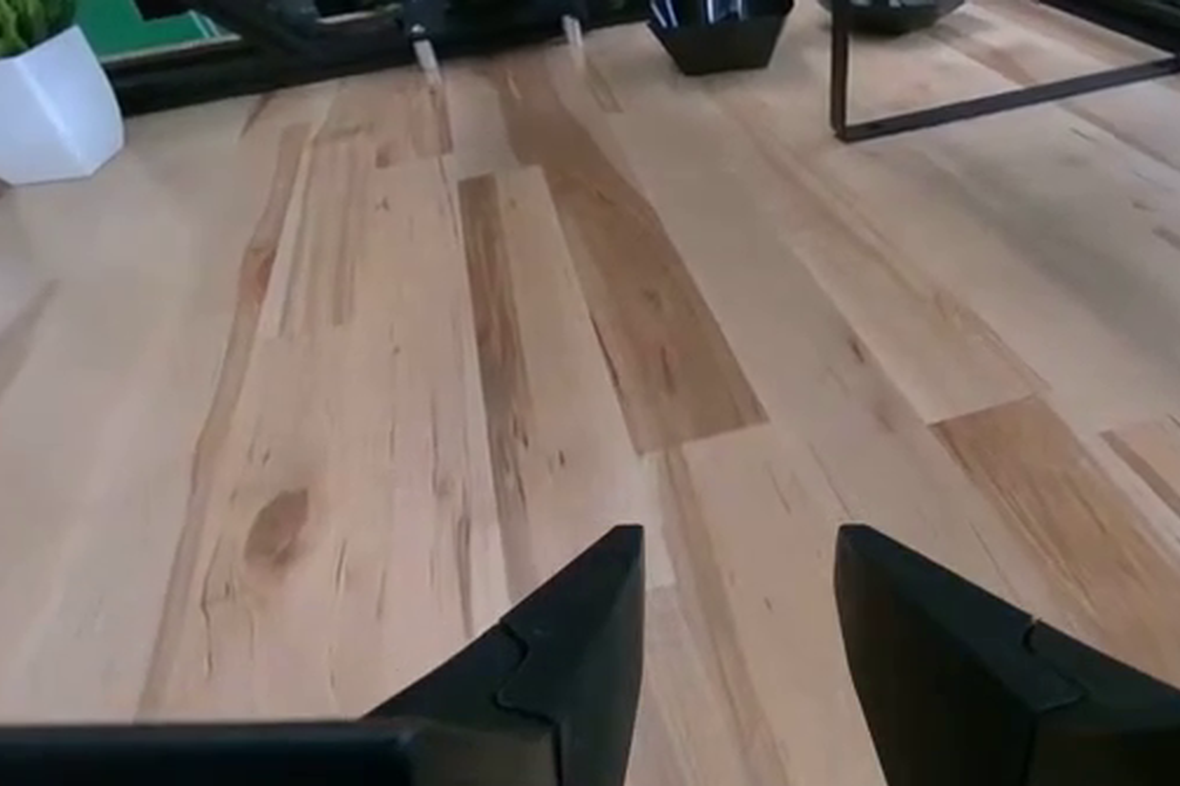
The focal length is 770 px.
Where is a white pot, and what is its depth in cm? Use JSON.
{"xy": [24, 109], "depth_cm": 41.5}
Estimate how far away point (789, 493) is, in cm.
22.2
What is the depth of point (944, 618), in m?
0.08
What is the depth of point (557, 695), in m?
0.06
